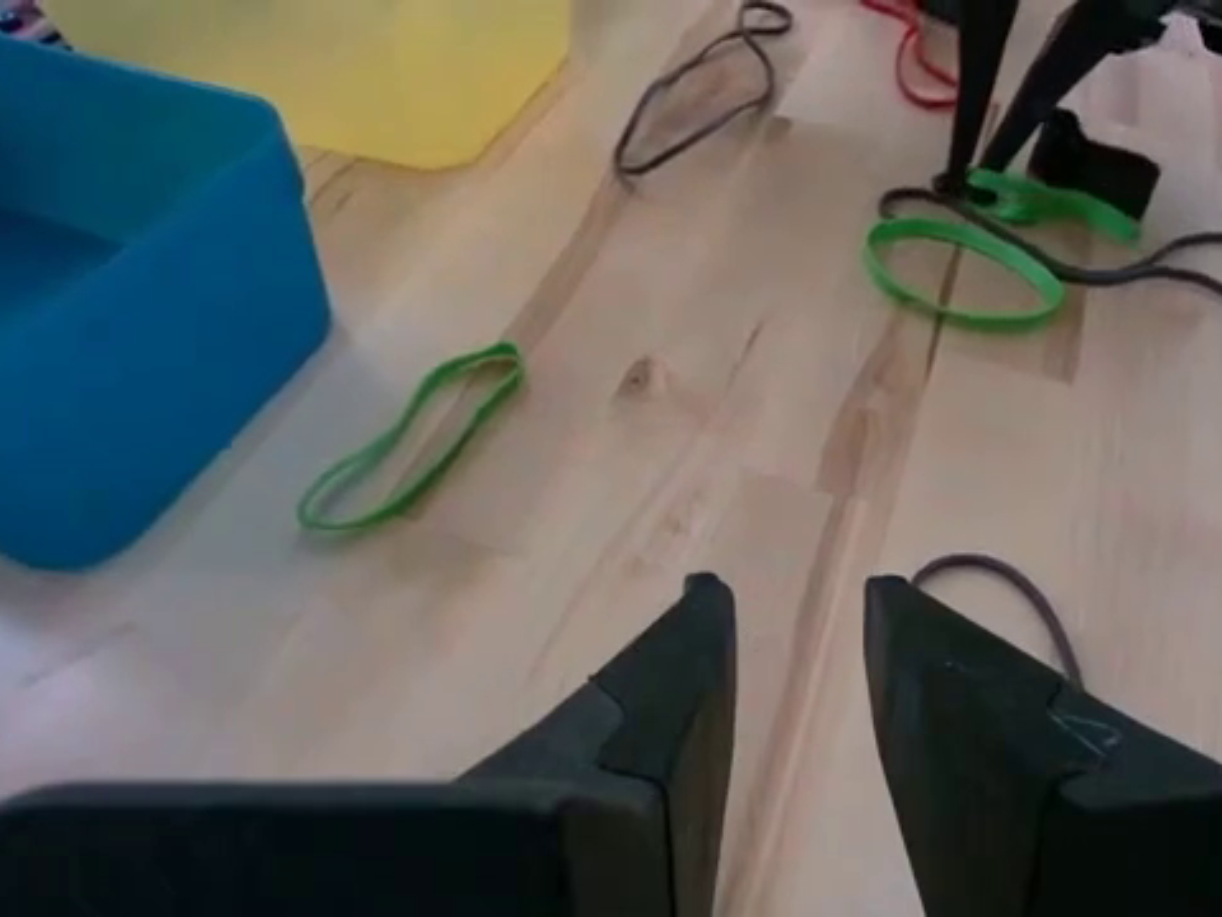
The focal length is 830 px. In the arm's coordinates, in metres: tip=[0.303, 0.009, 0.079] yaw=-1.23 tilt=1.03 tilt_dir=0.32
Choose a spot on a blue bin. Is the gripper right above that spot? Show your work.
Blue bin: pixel (118, 304)
Spot straight below the gripper: (761, 808)
Error right in the image ≈ -0.147 m
Error up in the image ≈ 0.089 m
Image right, in the arm's axes = (cos(yaw), sin(yaw)) = (cos(-1.23), sin(-1.23)) = (0.334, -0.942)
Image up, in the arm's axes = (-sin(yaw), cos(yaw)) = (0.942, 0.334)
Move = error right · image right + error up · image up = -0.147 · (0.334, -0.942) + 0.089 · (0.942, 0.334) = (0.035, 0.168) m
Target = tip + move = (0.303, 0.009) + (0.035, 0.168) = (0.338, 0.177) m
Length of the move = √(0.035² + 0.168²) = 0.172 m
Lined up (within 0.02 m)? 0.172 ≥ 0.02, so no
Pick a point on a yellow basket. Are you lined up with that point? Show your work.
Yellow basket: pixel (395, 77)
Spot straight below the gripper: (761, 808)
Error right in the image ≈ -0.120 m
Error up in the image ≈ 0.218 m
Image right, in the arm's axes = (cos(yaw), sin(yaw)) = (cos(-1.23), sin(-1.23)) = (0.334, -0.942)
Image up, in the arm's axes = (-sin(yaw), cos(yaw)) = (0.942, 0.334)
Move = error right · image right + error up · image up = -0.120 · (0.334, -0.942) + 0.218 · (0.942, 0.334) = (0.165, 0.186) m
Target = tip + move = (0.303, 0.009) + (0.165, 0.186) = (0.468, 0.195) m
Length of the move = √(0.165² + 0.186²) = 0.249 m
Lined up (within 0.02 m)? 0.249 ≥ 0.02, so no
